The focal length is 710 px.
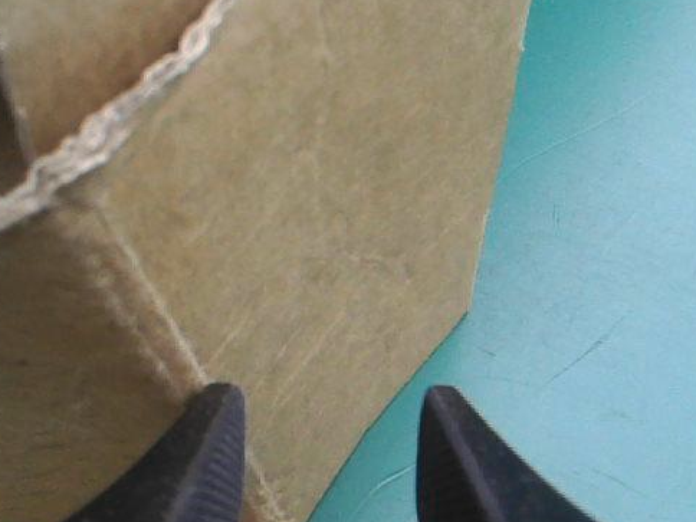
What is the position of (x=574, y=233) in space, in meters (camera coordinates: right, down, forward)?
(0.085, -0.010, 0.271)

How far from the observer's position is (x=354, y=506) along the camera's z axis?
21.7 centimetres

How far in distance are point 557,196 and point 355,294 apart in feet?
0.50

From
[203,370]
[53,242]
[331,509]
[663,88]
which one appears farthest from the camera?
[663,88]

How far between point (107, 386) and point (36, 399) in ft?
0.04

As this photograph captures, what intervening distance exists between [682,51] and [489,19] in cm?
22.5

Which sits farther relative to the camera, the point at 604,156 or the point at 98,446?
the point at 604,156

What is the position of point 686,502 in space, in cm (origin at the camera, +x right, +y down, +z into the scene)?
(10.0, 7.1, 21.7)

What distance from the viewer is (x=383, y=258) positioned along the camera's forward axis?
0.515ft

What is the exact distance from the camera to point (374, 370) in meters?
0.20

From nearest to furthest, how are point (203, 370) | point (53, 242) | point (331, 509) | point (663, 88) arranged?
point (53, 242)
point (203, 370)
point (331, 509)
point (663, 88)

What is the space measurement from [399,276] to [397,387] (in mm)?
68

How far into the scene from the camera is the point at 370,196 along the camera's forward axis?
134mm

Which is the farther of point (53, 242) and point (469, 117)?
point (469, 117)

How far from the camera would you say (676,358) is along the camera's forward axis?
243 mm

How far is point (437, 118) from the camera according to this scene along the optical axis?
14.2 cm

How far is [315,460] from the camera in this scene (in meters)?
0.20

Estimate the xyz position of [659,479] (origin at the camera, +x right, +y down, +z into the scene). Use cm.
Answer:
(9.3, 6.6, 22.1)

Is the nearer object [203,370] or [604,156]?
[203,370]

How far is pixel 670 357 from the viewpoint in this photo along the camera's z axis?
243 millimetres

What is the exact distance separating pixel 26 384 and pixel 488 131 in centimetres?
11.8

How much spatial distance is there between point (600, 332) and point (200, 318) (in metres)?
0.18

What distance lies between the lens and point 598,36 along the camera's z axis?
12.96 inches
